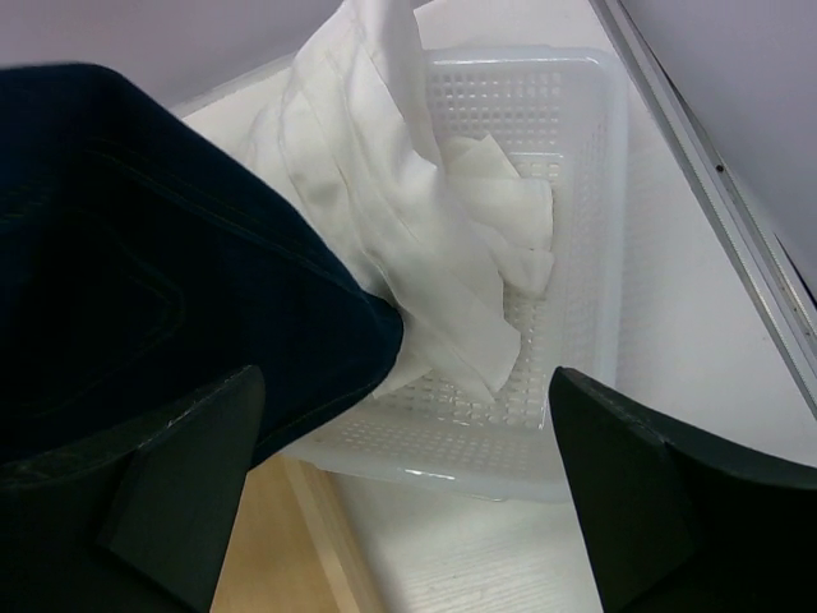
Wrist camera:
Estimate depth: the white perforated basket near (562, 256). Measure in meters. Leave out the unit. 0.454
How far is the white perforated basket near (562, 256) displaced sideways from the gripper fingers? Measure in meters. Leave out the unit. Count right as positive. +0.144
